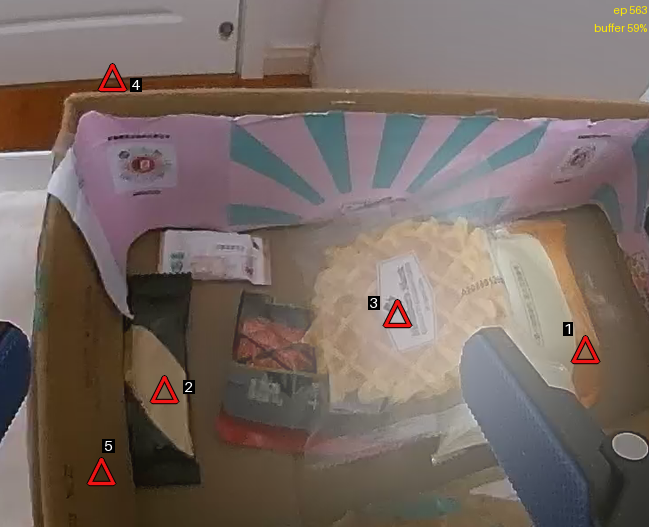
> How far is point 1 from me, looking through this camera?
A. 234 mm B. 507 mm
A.
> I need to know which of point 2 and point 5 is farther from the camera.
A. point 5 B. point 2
B.
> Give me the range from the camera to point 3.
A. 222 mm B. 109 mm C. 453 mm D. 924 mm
A.
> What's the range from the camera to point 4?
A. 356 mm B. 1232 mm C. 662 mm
B.
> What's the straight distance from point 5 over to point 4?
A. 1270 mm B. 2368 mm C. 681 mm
A.
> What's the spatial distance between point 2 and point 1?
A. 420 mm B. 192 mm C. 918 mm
B.
